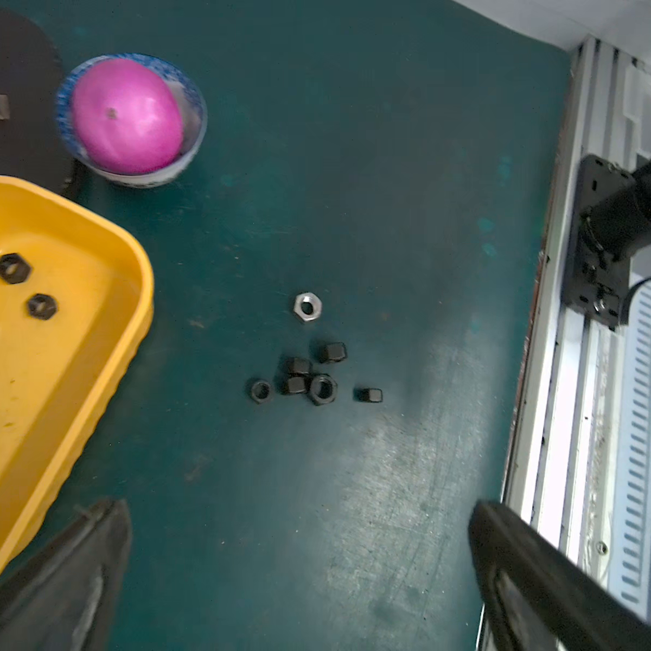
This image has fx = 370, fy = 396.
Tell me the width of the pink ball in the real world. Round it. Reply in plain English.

The width of the pink ball is 8cm.

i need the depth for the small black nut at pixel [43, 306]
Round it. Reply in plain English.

The camera is separated from the small black nut at pixel [43, 306] by 29cm.

